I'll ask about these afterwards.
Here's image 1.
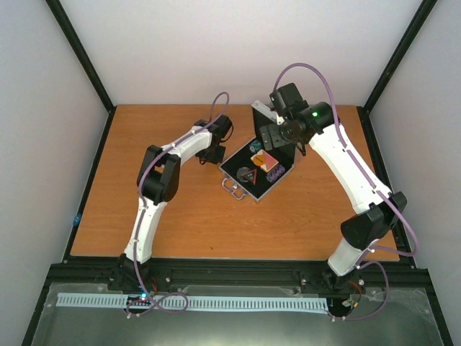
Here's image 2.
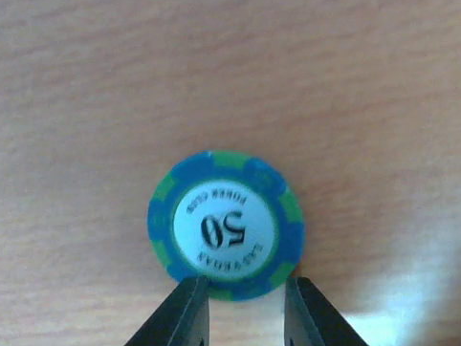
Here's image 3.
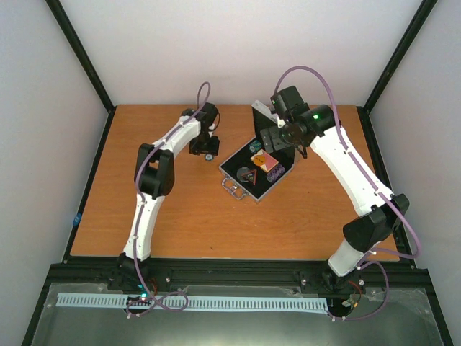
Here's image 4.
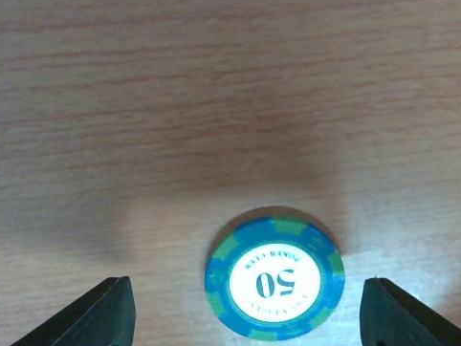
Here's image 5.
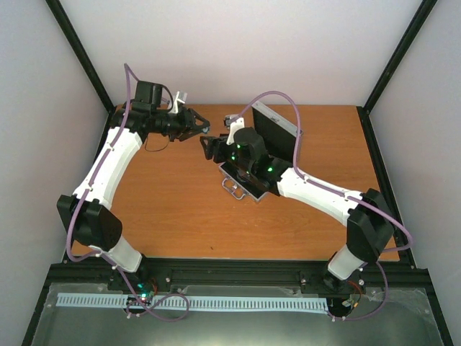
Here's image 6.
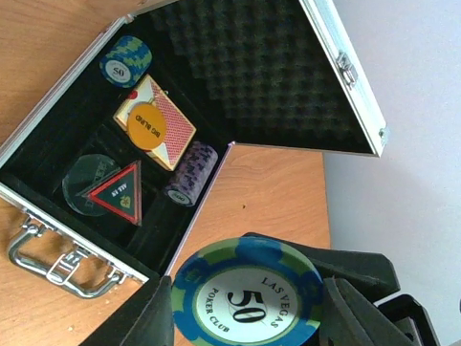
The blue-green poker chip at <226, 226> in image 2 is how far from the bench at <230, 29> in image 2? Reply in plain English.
Somewhere around 4.7 cm.
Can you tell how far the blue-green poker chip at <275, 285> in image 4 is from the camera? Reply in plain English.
I'd say 10.7 cm.
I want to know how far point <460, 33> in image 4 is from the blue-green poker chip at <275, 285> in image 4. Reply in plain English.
They're about 8.2 cm apart.
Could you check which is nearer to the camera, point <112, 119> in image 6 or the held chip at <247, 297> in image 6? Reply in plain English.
The closer one is the held chip at <247, 297> in image 6.
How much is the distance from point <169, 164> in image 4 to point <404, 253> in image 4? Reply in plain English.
roughly 7.1 cm
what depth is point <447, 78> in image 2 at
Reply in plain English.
7.7 cm.
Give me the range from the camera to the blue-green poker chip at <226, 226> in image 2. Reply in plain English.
Looks like 9.3 cm.
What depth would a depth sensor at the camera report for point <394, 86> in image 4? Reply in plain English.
The camera is 9.2 cm from point <394, 86> in image 4.
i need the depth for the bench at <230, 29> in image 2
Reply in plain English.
Somewhere near 8.4 cm.
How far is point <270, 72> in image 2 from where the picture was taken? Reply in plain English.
It's about 8.5 cm away.
